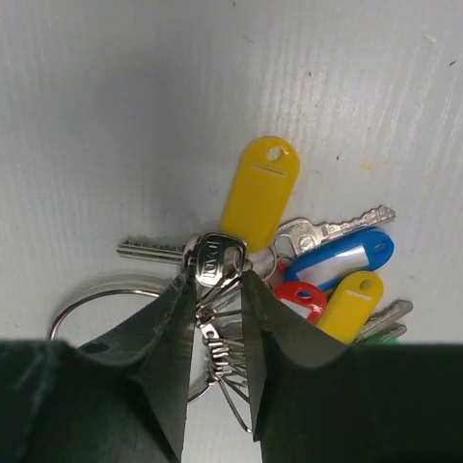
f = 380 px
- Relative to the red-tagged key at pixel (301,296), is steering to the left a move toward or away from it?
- away from
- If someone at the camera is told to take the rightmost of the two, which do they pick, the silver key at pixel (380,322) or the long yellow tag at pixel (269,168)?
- the silver key
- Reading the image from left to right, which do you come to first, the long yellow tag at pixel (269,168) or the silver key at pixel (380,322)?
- the long yellow tag
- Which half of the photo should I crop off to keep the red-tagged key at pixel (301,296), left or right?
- left
